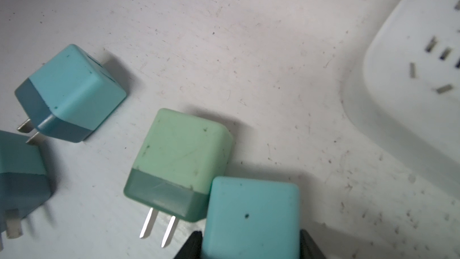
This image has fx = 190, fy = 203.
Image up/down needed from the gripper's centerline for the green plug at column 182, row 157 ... up
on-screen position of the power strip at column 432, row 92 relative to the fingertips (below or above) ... above
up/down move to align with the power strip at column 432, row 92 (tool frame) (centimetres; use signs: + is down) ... -6.5
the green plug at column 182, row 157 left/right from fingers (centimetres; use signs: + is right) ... -3.1
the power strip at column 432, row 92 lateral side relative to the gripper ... right
